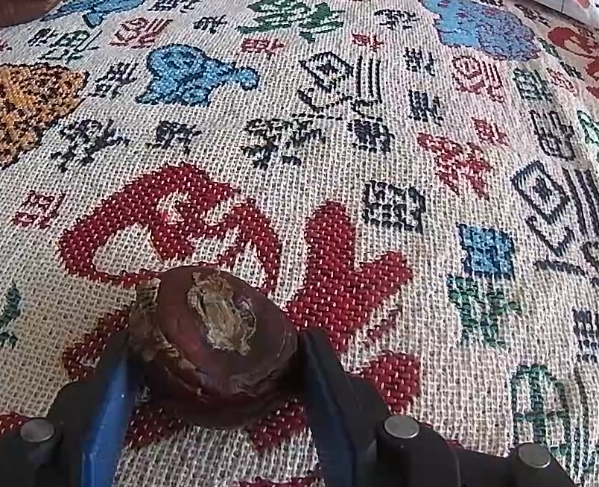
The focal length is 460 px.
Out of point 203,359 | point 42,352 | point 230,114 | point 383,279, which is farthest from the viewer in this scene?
point 230,114

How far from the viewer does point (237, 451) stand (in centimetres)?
11.0

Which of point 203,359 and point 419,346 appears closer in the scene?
point 203,359

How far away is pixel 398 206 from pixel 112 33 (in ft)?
0.636

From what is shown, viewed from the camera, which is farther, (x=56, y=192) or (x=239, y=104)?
(x=239, y=104)

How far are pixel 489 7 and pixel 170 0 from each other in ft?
0.802

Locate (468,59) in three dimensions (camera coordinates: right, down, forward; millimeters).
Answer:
(104, -105, 243)

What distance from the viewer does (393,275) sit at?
0.149 meters

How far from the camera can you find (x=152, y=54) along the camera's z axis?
0.217 m

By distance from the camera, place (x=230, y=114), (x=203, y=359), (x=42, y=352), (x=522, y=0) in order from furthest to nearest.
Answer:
(x=522, y=0) → (x=230, y=114) → (x=42, y=352) → (x=203, y=359)

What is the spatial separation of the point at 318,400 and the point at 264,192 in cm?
9.1

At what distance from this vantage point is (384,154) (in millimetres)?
180

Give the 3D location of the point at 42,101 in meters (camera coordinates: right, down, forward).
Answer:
(-0.124, -0.070, 0.191)

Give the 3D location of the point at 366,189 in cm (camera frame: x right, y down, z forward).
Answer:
(2.5, -2.0, 17.0)

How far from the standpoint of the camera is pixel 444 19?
0.276m

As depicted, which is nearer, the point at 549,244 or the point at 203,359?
the point at 203,359

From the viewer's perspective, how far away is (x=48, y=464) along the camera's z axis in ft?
0.202

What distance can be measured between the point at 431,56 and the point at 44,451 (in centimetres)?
25.6

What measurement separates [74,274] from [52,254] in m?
0.013

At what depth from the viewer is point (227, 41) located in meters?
0.228

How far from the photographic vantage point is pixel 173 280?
111mm

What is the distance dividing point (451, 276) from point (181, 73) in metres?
0.158

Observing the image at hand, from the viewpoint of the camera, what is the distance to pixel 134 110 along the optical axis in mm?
188
